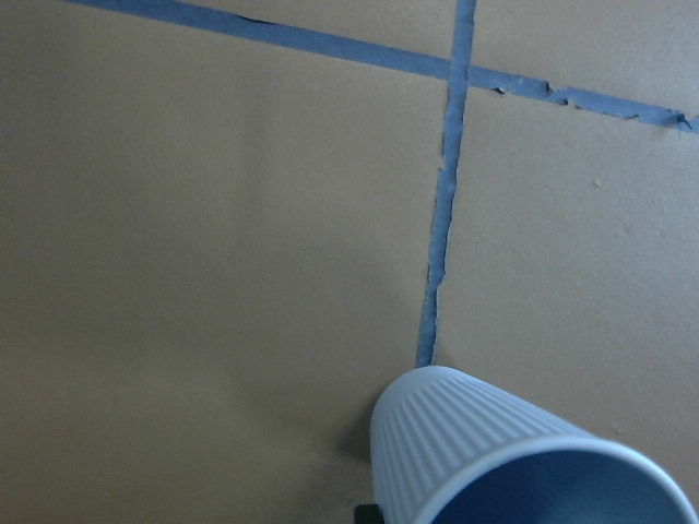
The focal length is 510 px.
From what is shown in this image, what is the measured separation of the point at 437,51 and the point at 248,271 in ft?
0.439

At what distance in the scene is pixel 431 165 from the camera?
0.776 feet

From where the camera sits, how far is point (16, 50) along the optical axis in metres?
0.201

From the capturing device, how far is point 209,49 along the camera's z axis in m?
0.216

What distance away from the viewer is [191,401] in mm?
214

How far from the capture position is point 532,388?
247 mm

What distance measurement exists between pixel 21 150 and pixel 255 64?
10.0cm

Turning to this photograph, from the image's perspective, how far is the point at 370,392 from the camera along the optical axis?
9.05 inches

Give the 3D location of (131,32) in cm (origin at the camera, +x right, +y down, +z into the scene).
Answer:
(-9.0, -9.6, 21.0)

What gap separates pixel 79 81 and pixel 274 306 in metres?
0.122

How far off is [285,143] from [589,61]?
159 mm

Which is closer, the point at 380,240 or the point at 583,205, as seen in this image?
the point at 380,240

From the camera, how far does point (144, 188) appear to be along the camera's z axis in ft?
0.692

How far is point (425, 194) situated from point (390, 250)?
0.031 metres

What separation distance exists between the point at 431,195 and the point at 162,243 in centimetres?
12.1

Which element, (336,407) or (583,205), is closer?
(336,407)

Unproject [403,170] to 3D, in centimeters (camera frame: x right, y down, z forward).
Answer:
(2.5, -4.3, 23.4)

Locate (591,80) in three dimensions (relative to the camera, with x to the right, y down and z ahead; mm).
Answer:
(121, -92, 254)

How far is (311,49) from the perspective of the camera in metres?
0.225

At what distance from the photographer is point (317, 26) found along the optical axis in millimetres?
225
